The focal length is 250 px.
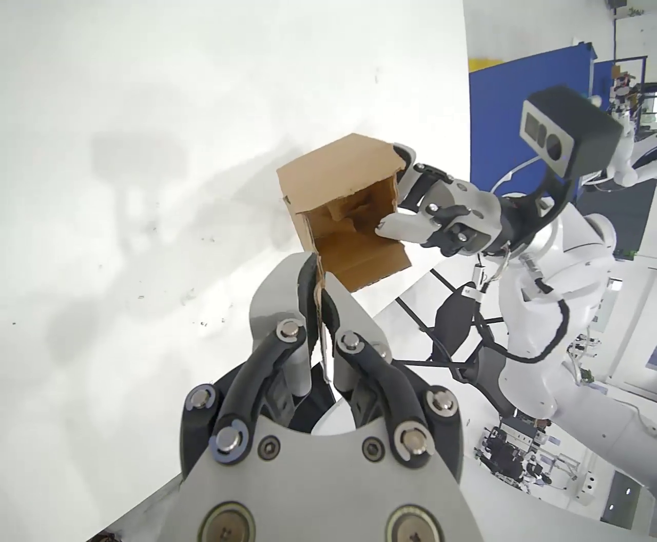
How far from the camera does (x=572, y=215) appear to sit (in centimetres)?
24.2

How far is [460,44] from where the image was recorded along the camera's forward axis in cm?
43.5

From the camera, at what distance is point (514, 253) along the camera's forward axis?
238 millimetres

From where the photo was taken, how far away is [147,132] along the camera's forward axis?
0.197 metres

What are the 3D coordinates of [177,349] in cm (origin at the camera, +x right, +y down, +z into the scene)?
(-15.0, 7.5, 25.4)

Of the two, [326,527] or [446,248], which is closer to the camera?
[326,527]

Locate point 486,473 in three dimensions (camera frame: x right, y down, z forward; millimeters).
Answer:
(244, 287, 335)

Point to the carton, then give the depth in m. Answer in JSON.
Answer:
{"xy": [339, 216], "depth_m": 0.238}

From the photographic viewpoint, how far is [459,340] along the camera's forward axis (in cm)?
147.3

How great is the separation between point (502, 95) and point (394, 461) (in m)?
1.547

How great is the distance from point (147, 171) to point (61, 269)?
10.3cm

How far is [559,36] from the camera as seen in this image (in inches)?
105.66

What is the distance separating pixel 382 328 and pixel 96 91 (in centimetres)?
174.0

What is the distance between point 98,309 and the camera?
0.666 ft

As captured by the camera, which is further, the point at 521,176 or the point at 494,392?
the point at 494,392

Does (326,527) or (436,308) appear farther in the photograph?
(436,308)

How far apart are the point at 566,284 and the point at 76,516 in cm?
58.1

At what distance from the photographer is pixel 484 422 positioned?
4193mm
